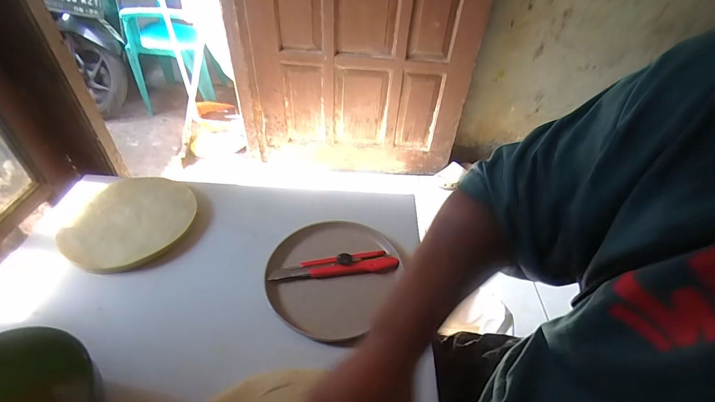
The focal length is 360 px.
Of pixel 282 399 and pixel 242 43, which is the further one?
pixel 242 43

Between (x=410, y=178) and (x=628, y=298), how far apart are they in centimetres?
168.6

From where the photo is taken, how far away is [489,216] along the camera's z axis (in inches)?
13.83

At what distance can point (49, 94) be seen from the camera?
59.2 cm

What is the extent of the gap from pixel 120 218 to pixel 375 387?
1.572 feet

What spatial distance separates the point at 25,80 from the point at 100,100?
2.132 m

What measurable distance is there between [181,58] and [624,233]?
94.05 inches

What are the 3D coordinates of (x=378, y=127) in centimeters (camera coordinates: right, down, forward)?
(10.0, -35.2, 171.4)

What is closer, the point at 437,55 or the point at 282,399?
the point at 282,399

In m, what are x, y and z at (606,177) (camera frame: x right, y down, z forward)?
(0.172, -0.016, 0.248)

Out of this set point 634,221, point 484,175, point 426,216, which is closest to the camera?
point 634,221

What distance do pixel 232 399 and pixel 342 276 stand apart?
0.198m

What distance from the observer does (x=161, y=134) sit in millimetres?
2305

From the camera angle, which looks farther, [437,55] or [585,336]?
[437,55]

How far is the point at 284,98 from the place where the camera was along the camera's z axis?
158.1 centimetres

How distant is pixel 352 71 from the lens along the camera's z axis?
1.499 metres

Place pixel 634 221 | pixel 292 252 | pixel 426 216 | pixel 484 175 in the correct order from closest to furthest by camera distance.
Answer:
1. pixel 634 221
2. pixel 484 175
3. pixel 292 252
4. pixel 426 216

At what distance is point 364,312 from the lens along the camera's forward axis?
47.2cm

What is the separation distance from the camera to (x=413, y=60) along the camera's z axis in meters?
1.498

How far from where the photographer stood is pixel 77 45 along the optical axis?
2236 mm

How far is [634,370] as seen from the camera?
216mm

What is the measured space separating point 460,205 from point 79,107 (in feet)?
2.171

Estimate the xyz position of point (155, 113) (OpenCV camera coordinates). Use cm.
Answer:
(-138.3, -59.8, 245.8)
